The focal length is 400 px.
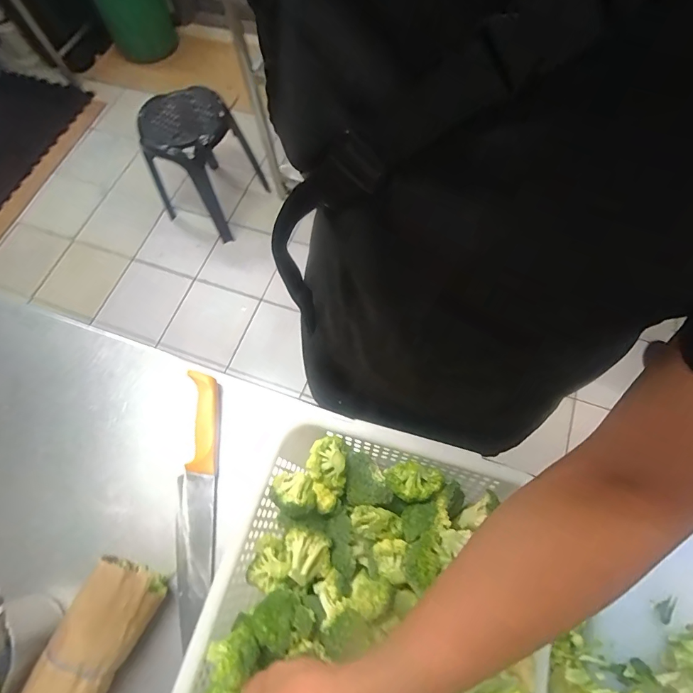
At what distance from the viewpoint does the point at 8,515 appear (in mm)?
522

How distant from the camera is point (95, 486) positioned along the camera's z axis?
518mm

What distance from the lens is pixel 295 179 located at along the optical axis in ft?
5.395

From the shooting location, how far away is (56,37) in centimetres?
162.1

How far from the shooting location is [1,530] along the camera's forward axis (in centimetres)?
52.2

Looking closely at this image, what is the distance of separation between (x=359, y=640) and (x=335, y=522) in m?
0.108

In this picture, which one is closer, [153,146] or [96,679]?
[96,679]

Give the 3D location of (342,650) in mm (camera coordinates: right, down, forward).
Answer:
(-3, 269, 353)

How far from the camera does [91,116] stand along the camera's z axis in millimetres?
1903

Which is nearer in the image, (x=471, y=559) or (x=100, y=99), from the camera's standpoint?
(x=471, y=559)

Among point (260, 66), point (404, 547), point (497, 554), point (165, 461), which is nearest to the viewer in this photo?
point (497, 554)

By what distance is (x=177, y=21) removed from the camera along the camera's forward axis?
1.828 metres

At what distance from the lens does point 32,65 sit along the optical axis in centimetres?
189.8

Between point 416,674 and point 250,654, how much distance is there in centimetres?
16.9

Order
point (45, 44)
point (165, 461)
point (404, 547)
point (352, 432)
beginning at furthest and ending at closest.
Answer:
point (45, 44), point (165, 461), point (352, 432), point (404, 547)

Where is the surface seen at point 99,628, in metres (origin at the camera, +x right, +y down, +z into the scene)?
(-0.248, 0.283, 0.400)

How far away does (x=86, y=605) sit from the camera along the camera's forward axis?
0.403 meters

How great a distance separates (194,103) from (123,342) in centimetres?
111.3

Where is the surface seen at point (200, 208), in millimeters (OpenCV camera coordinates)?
(-627, -594, 1716)

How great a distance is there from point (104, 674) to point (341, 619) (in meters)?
0.250

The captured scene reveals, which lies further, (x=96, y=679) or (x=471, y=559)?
(x=96, y=679)

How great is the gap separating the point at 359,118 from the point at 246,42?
1304 mm

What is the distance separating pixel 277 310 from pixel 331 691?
1347mm
